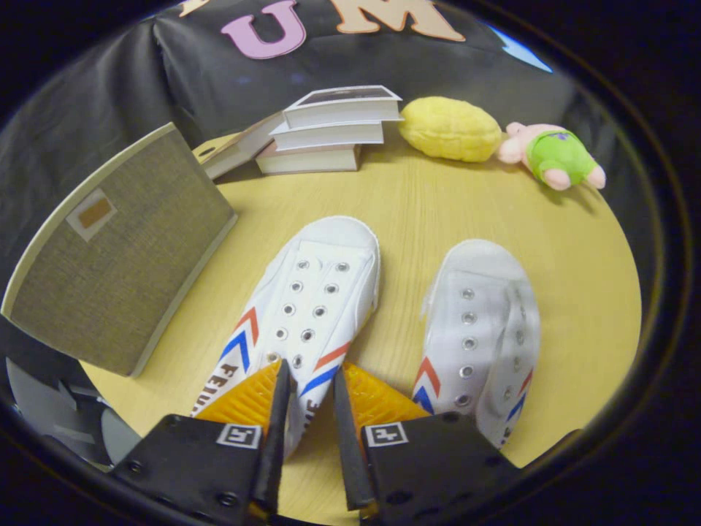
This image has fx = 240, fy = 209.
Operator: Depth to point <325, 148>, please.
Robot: That's 0.303 m.
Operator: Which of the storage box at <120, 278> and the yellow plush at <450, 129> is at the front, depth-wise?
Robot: The storage box is closer.
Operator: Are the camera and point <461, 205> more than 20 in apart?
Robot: Nope
